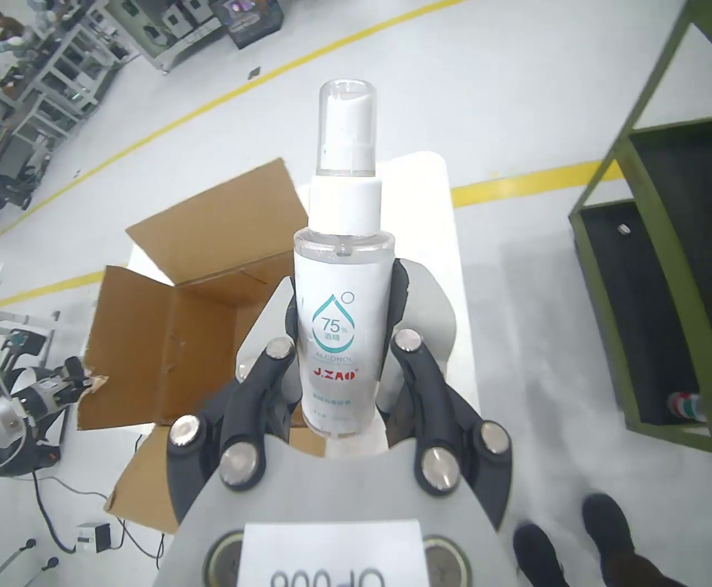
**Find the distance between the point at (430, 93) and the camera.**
138.4 cm.

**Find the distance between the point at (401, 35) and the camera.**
163.6 cm.

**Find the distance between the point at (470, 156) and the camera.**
117.1 cm.

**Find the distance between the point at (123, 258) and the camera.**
196.3 cm.

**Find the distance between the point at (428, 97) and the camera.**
138.1 cm.

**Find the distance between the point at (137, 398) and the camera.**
37.8 cm.

